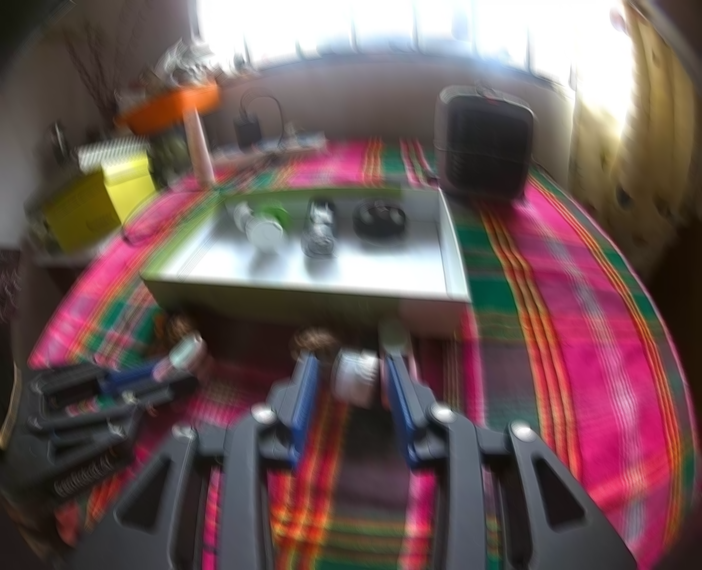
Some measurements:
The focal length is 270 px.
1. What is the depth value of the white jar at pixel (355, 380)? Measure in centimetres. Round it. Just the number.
12
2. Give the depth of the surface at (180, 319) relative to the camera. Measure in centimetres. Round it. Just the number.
16
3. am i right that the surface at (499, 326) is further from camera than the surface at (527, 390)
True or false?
True.
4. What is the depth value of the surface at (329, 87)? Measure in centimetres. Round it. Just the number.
49
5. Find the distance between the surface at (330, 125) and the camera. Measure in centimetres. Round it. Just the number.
56
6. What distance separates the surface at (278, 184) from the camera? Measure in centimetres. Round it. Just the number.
35
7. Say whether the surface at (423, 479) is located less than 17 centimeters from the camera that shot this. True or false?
True.
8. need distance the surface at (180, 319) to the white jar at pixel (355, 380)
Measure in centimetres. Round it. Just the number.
12
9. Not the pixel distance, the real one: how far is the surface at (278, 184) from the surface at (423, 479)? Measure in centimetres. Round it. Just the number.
38
